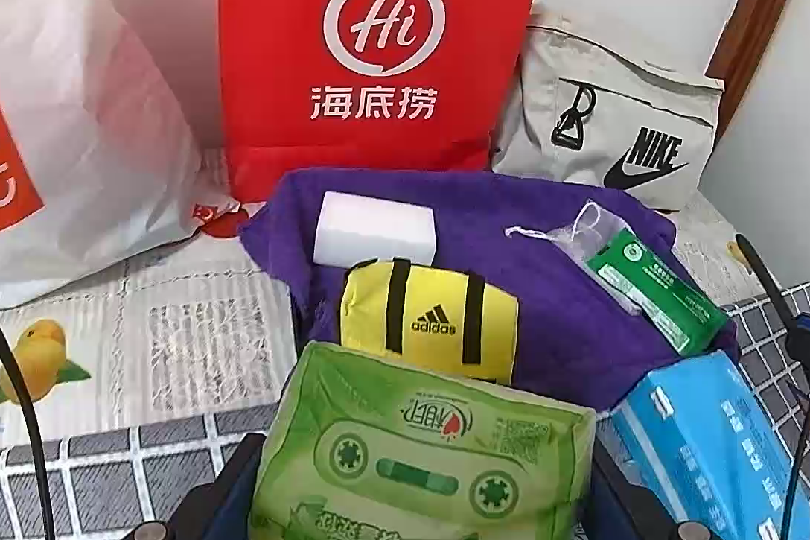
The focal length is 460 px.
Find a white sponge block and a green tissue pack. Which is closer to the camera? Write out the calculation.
White sponge block: pixel (355, 229), depth ≈ 29.7 cm
Green tissue pack: pixel (429, 491), depth ≈ 9.0 cm
Comparison: 9.0 < 29.7
Closer to the camera: green tissue pack
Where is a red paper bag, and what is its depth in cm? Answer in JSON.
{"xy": [376, 3], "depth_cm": 25.3}
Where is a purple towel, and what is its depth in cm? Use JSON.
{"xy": [575, 329], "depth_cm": 32.5}
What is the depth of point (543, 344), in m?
0.307
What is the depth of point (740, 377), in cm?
26.0
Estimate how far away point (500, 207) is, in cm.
38.9
